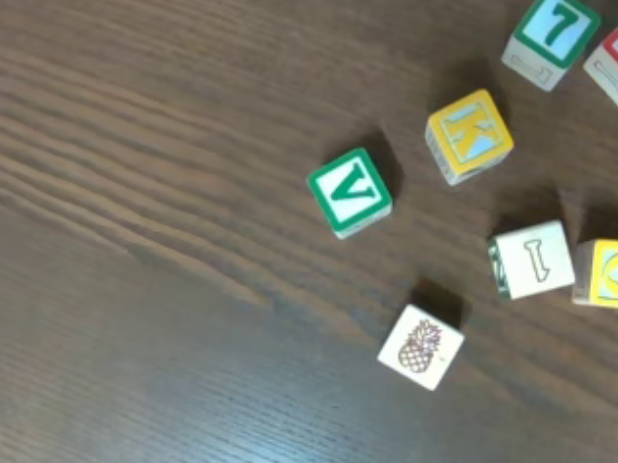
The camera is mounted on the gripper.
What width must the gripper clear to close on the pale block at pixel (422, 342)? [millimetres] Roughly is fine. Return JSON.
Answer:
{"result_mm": 30}
